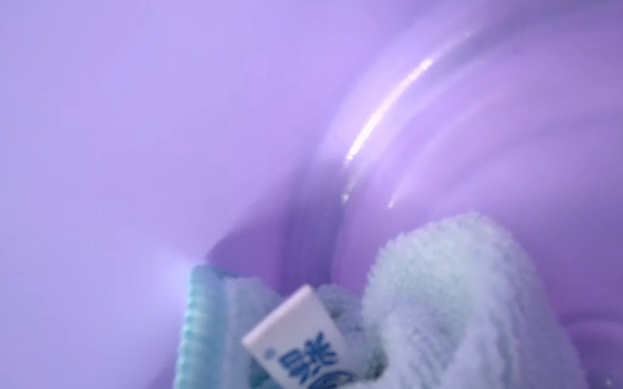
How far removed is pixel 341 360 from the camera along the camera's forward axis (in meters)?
0.075

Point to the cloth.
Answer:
(453, 385)

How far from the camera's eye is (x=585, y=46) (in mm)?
77

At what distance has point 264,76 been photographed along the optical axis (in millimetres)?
82

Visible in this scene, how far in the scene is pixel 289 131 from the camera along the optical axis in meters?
0.086

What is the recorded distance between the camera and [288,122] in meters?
0.085

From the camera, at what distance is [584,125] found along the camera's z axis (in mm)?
78

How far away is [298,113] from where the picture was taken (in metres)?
0.085

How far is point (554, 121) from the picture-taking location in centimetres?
8.0
